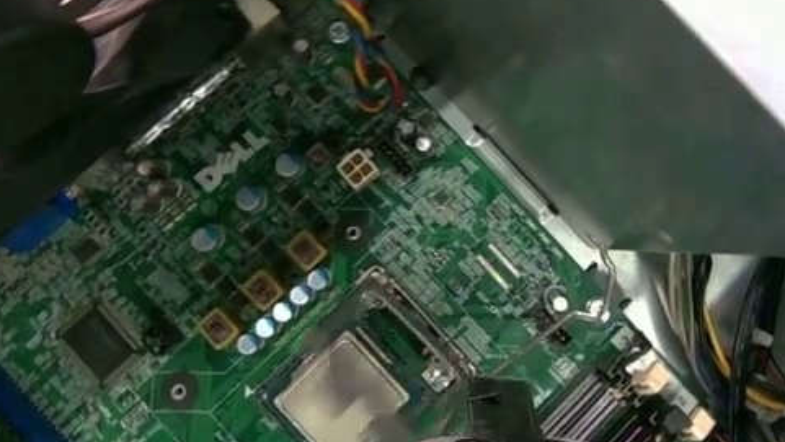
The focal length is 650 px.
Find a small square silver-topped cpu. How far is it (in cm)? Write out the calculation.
Pixel: (341, 393)
Edge pixels: (306, 437), (380, 363)
Size in the image = sqrt((380 - 306)**2 + (437 - 363)**2) = 105 px
Actual size ~ 3.3 cm
Distance = focal length * actual size / size in the image = 650 * 3.3 / 105 = 20.4 cm
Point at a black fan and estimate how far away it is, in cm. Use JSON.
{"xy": [70, 35], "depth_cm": 12.2}
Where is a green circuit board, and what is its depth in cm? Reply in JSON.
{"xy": [118, 323], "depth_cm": 20.6}
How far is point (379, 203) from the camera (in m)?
0.22
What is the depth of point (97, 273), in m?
0.21
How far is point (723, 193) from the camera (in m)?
0.12
